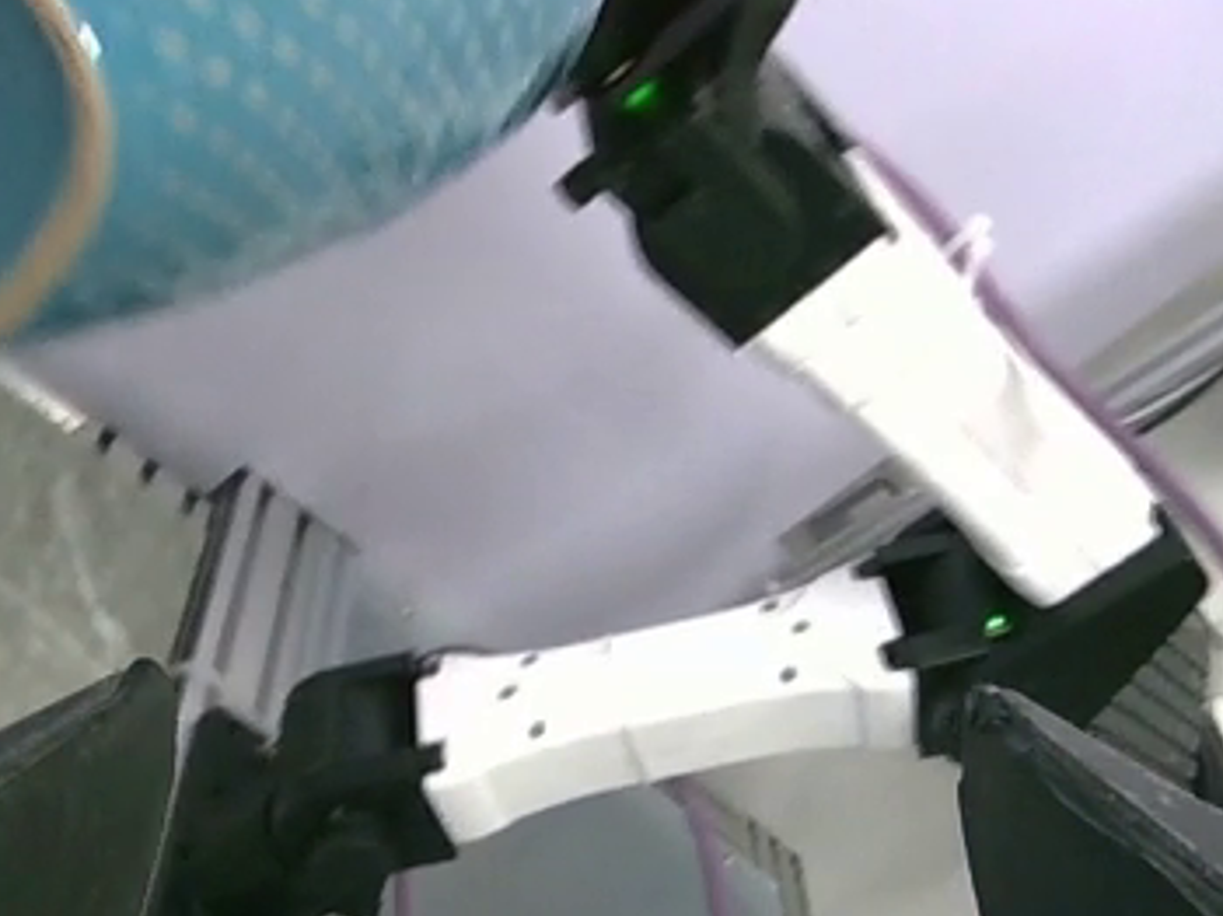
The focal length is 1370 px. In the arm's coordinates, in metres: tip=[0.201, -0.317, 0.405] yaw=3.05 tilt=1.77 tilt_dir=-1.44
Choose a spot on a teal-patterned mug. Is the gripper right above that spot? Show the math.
Teal-patterned mug: pixel (12, 15)
Spot straight below the gripper: below the picture
Error right in the picture ≈ -0.082 m
Error up in the picture ≈ -0.003 m
Picture right, in the arm's axes = (cos(yaw), sin(yaw)) = (cos(3.05), sin(3.05)) = (-0.996, 0.091)
Picture up, in the arm's axes = (-sin(yaw), cos(yaw)) = (-0.091, -0.996)
Move = error right * picture right + error up * picture up = -0.082 * (-0.996, 0.091) + (-0.003) * (-0.091, -0.996) = (0.082, -0.004) m
New position = tip + move = (0.201, -0.317) + (0.082, -0.004) = (0.283, -0.321) m
Distance to move = sqrt(0.082^2 + (-0.004)^2) = 0.082 m
Lined up (within 0.02 m)? 0.082 >= 0.02, so no
